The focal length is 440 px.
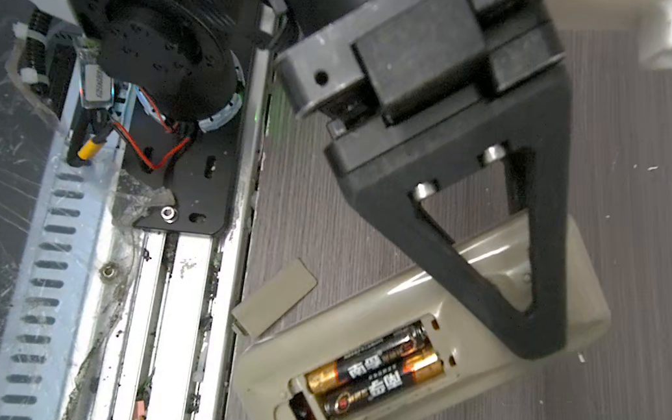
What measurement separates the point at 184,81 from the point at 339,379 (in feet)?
0.63

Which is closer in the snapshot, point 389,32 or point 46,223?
point 389,32

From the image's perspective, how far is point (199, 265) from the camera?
0.32 metres

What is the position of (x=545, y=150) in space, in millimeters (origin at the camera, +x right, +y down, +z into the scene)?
(57, -15, 112)

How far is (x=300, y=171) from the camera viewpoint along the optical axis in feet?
1.13

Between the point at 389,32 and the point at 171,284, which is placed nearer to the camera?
the point at 389,32

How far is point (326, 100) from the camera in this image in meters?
0.10

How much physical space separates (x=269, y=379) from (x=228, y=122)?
22.3 centimetres

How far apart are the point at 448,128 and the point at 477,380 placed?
0.269 ft

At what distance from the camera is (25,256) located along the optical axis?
1.037 ft

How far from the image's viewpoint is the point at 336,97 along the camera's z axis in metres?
0.11

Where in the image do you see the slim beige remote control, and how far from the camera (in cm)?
[265,393], 15.6 cm

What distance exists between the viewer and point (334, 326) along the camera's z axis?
15.0 cm

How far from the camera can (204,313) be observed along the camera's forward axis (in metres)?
0.32

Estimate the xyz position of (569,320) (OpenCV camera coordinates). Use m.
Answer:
(0.077, 0.034, 0.131)

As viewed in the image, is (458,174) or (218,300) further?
(218,300)

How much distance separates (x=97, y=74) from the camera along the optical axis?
0.30 meters

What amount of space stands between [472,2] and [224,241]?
0.26m
